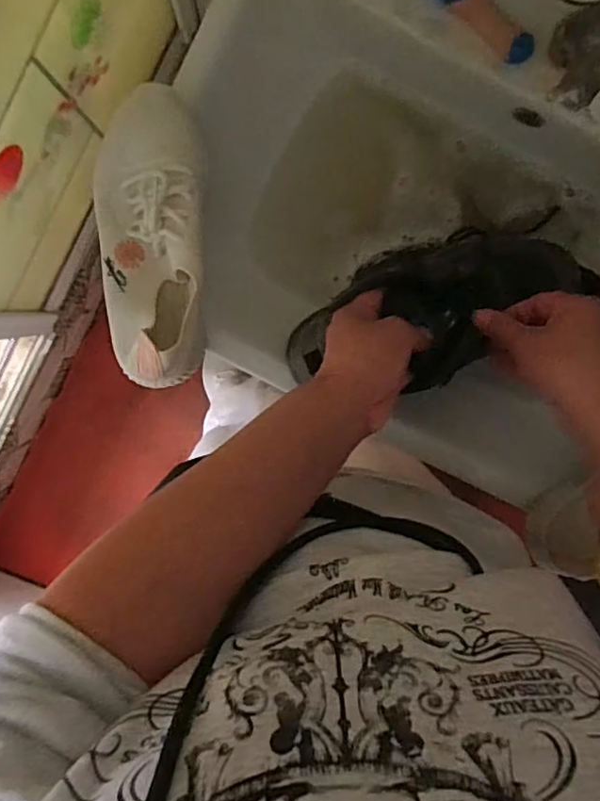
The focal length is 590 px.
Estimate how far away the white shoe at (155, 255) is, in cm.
48.2
